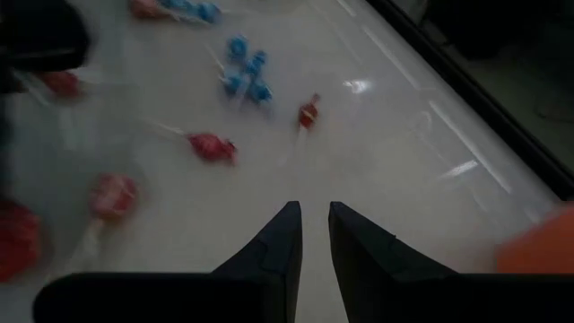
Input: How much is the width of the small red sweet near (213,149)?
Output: approximately 2.3 centimetres
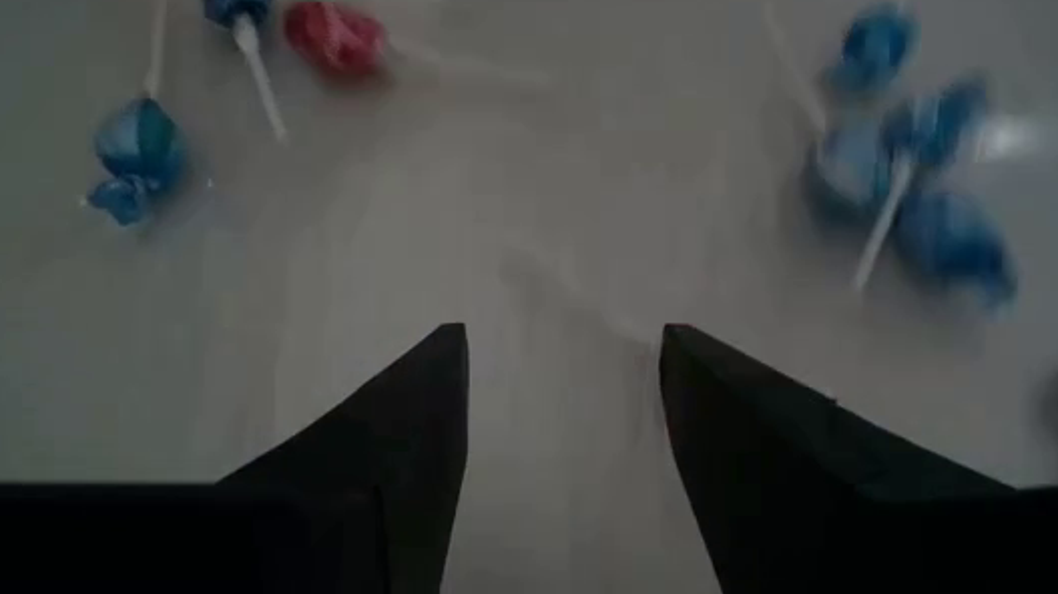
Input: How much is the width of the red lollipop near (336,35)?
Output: approximately 2.0 centimetres
